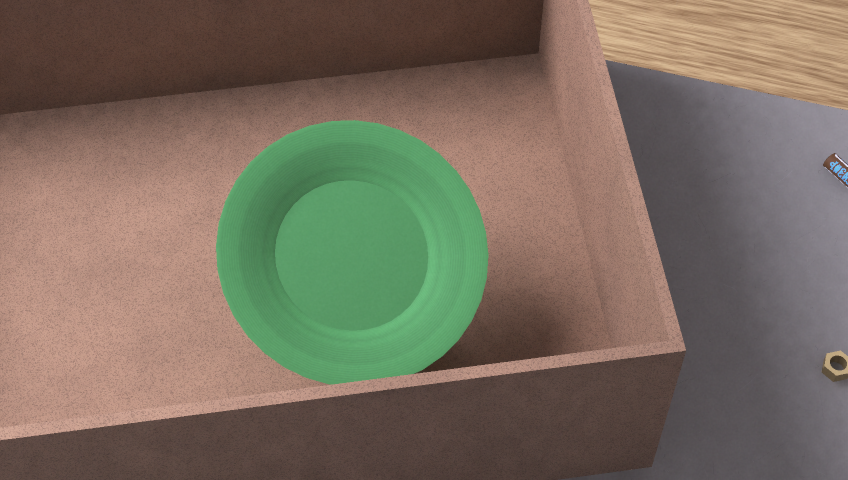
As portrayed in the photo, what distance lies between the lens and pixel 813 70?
7.442 feet

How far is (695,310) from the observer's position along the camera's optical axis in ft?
3.711

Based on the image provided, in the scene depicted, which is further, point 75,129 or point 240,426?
point 75,129

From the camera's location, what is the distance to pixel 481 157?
1209mm

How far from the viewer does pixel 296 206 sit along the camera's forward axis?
1.045 meters

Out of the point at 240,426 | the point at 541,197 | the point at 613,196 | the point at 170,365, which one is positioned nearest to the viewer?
the point at 240,426

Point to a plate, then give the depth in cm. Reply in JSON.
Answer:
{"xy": [352, 252], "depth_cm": 104.4}

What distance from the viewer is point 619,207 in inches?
40.18

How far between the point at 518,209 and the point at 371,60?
0.187 m

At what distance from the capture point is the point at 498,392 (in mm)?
927

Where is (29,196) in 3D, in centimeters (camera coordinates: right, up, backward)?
(-31.8, 3.5, -118.8)

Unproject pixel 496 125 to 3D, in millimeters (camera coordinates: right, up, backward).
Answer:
(60, 95, -1227)

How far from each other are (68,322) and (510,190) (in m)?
0.362

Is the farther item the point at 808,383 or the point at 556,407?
the point at 808,383

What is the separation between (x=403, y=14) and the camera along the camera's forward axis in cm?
120.5

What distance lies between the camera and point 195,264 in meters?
1.152

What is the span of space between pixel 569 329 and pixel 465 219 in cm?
13.2

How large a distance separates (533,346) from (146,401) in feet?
0.952
